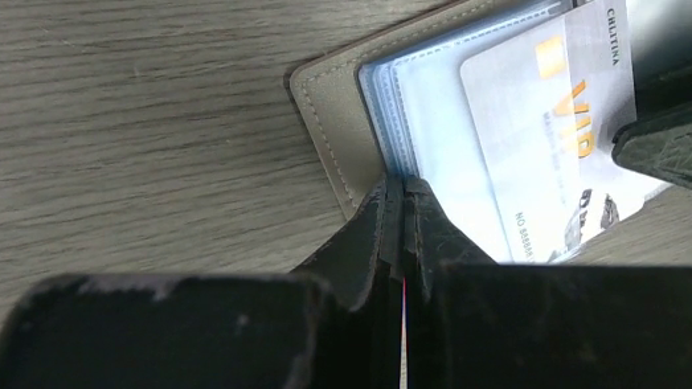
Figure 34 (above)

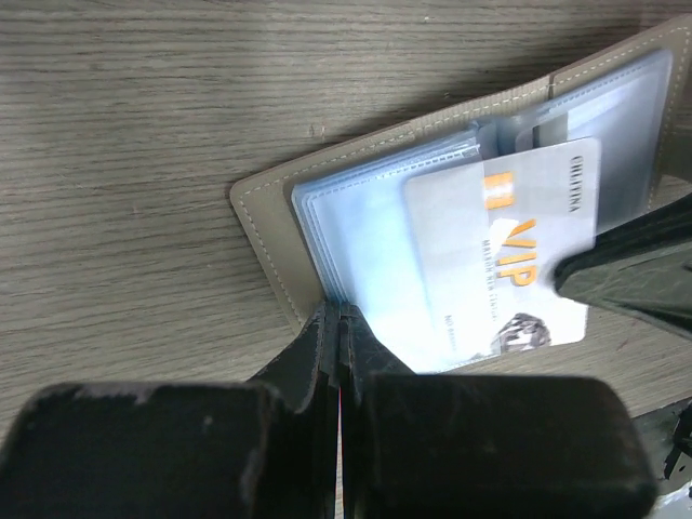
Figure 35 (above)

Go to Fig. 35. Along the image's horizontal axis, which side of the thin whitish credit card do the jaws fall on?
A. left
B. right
A.
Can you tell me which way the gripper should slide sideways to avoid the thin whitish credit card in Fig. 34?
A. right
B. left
B.
